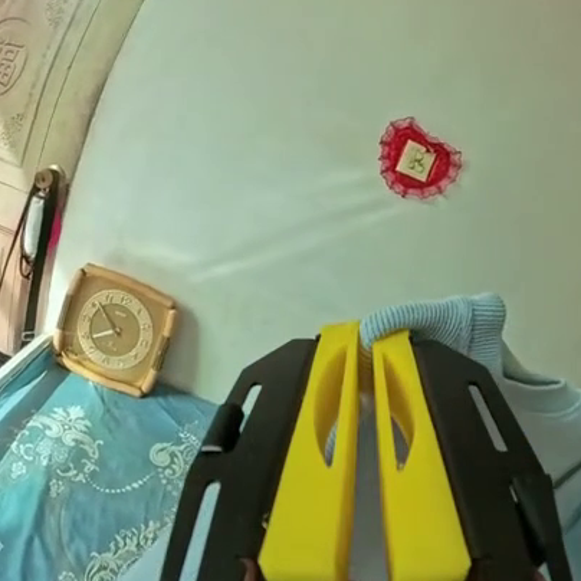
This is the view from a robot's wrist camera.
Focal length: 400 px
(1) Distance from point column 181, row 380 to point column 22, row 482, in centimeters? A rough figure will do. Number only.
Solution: 65
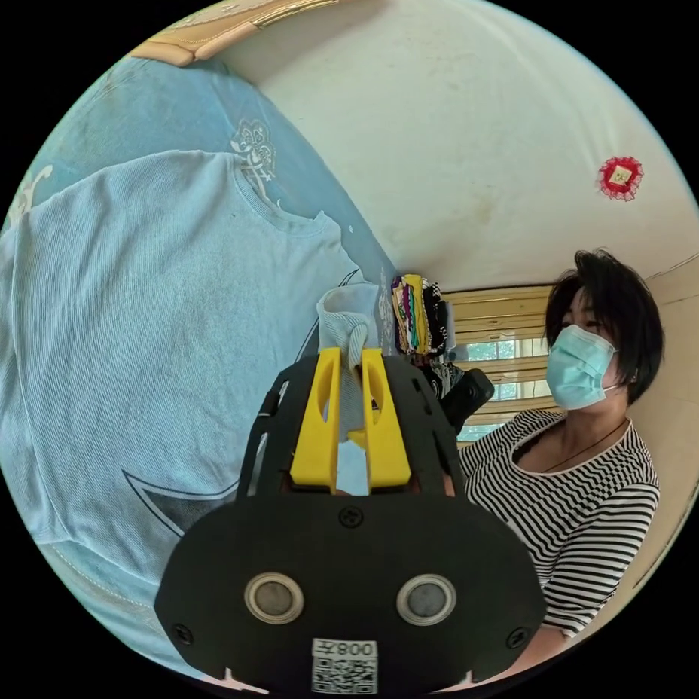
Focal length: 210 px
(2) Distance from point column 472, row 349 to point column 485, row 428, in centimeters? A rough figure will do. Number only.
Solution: 91
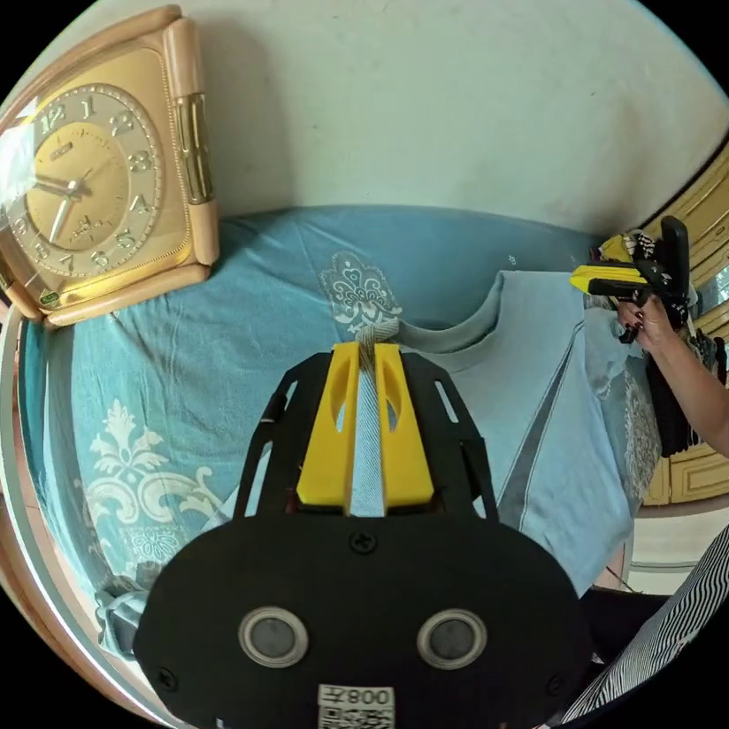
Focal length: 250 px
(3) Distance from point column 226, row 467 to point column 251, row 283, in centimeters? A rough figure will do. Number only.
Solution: 31
